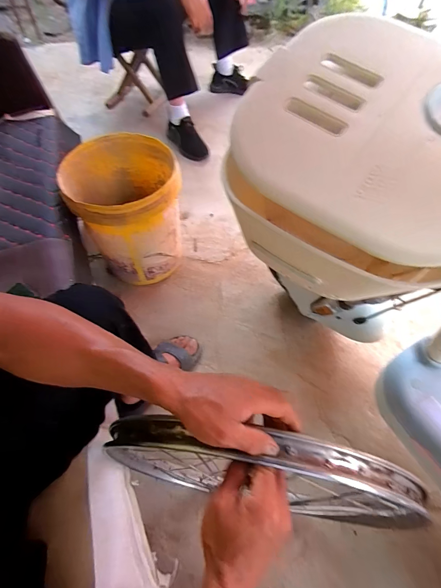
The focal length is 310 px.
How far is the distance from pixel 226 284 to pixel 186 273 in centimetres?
14.9

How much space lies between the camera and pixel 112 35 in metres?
1.222

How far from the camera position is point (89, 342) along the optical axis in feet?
1.145

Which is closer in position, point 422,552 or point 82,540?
point 82,540

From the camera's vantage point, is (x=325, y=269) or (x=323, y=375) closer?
(x=325, y=269)

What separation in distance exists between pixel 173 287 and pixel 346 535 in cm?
80.9

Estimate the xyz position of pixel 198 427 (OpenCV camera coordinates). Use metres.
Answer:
(-0.023, 0.134, 0.311)

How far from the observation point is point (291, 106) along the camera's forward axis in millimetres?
340

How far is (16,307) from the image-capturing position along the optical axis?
1.168 ft

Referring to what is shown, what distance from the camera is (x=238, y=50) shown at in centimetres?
153.2

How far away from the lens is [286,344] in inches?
37.07

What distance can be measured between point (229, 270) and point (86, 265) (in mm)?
484

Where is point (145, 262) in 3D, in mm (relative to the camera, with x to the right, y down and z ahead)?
(-230, -96, 940)

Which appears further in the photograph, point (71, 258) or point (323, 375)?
point (323, 375)

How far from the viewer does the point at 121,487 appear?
574 mm

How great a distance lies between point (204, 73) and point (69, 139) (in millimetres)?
1128

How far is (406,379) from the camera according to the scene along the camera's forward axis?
1.933 feet

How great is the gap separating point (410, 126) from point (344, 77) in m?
0.097

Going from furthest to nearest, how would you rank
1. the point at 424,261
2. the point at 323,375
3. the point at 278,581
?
1. the point at 323,375
2. the point at 278,581
3. the point at 424,261

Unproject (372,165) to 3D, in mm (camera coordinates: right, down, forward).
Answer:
(154, -131, 312)

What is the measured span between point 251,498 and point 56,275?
642 mm

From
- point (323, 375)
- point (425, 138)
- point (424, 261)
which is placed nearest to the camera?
point (424, 261)

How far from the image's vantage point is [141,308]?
99.7 centimetres
